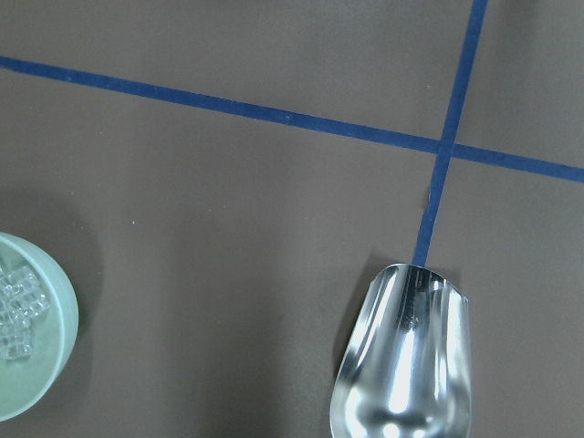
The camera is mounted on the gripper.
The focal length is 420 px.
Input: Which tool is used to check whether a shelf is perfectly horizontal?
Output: A spirit level
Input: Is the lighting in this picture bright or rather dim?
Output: Rather dim
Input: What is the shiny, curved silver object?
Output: A metal scoop
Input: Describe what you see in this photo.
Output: A flat grey surface is crossed by two blue lines that meet toward the upper right. A shiny metal scoop is at the lower right, and a pale green bowl holding clear, chunky pieces is partly in view at the left edge.
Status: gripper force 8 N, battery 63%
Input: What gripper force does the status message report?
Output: 8 N
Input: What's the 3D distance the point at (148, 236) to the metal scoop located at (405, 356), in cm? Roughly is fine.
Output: 21 centimetres
